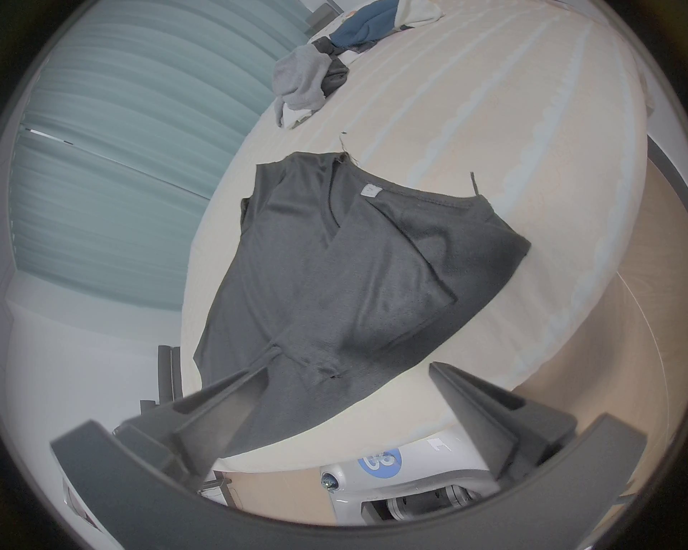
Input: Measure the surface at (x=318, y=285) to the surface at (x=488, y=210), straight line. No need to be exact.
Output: Approximately 0.15 metres
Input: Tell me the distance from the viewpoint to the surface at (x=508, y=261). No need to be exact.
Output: Approximately 0.08 metres
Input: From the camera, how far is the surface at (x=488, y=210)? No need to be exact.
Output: Approximately 0.09 metres
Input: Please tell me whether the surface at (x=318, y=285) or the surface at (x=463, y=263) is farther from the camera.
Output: The surface at (x=318, y=285)
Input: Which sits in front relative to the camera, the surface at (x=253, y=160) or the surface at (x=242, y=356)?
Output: The surface at (x=242, y=356)
